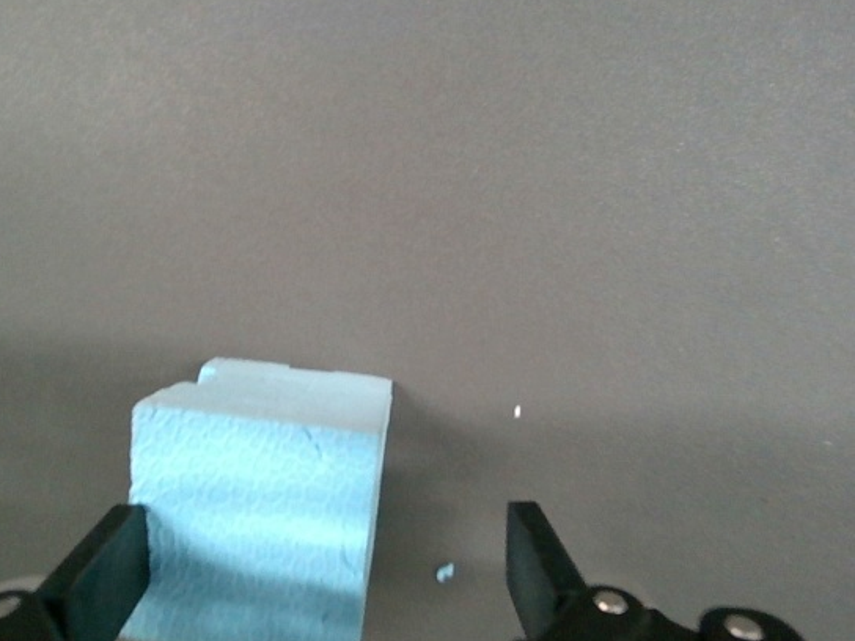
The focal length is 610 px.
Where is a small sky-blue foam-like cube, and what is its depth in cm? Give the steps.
Location: (260, 456)
Edge pixels: (131, 495), (375, 525)
Size in the image = sqrt((375 - 131)^2 + (525 - 495)^2) = 246 px
Real size: about 5.9 cm
Depth = focal length * real size / size in the image = 610 * 5.9 / 246 = 14.6 cm
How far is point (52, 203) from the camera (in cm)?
19.9
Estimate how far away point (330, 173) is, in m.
0.194
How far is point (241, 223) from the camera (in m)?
0.197
